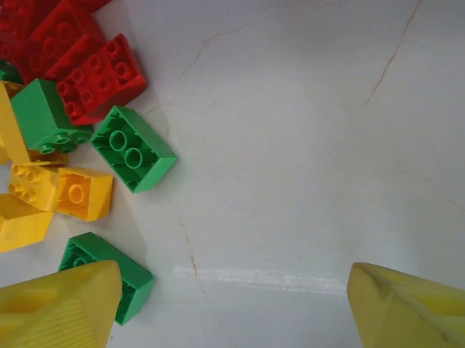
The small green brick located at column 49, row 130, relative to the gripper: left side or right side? left
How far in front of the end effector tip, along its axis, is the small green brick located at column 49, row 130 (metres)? 0.110 metres
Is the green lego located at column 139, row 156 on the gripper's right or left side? left
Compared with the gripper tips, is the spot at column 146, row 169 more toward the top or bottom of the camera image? top
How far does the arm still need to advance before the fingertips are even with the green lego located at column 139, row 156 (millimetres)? 99 millimetres
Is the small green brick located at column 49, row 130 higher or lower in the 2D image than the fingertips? higher
